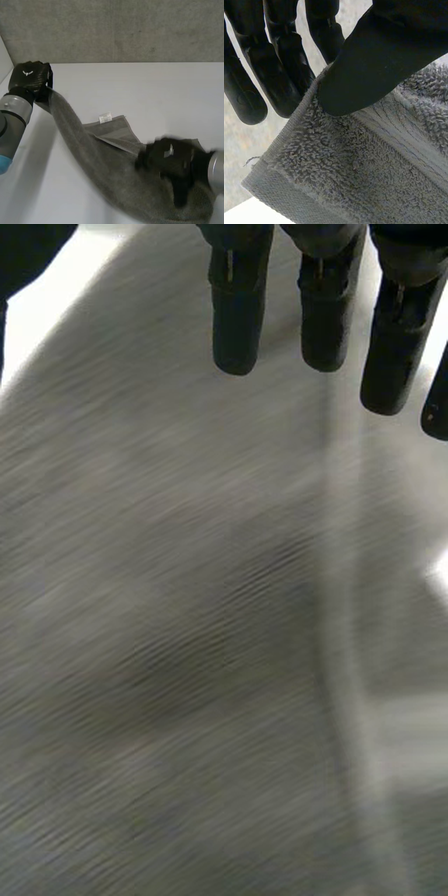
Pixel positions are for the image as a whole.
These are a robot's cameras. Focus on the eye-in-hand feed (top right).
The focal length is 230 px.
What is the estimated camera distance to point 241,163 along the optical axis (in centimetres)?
59.6

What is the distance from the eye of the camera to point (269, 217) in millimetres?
464

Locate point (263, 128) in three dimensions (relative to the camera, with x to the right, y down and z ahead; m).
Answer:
(-0.202, 0.047, 0.609)

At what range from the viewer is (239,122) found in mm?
588

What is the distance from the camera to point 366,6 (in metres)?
0.679

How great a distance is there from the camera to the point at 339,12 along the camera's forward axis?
2.152 ft

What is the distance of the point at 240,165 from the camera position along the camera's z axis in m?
0.595

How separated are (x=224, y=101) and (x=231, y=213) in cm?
30.1

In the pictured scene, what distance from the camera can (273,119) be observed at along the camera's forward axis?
617mm

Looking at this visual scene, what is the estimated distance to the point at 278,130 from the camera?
624 millimetres

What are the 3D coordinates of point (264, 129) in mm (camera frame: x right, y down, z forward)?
(-199, 49, 610)
